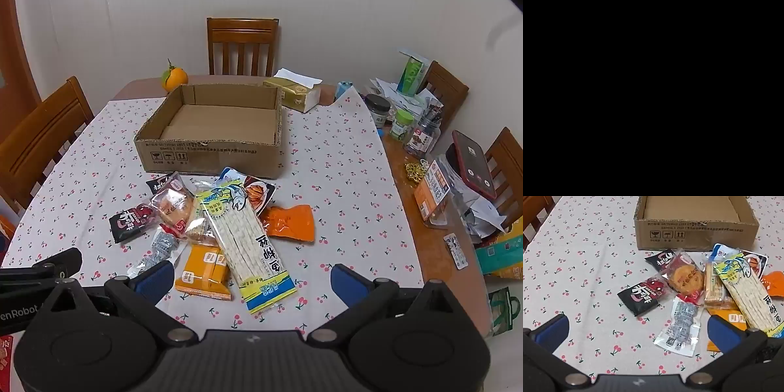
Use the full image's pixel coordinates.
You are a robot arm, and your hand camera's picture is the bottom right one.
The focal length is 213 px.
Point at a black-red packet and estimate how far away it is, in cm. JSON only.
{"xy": [641, 297], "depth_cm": 35.2}
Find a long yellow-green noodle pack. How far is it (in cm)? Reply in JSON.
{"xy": [749, 291], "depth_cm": 31.1}
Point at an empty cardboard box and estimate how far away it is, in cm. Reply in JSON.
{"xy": [695, 234], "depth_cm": 40.8}
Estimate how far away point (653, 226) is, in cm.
40.2
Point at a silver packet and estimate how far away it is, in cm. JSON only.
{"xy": [680, 327], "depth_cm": 31.5}
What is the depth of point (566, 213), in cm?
57.9
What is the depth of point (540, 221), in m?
0.65
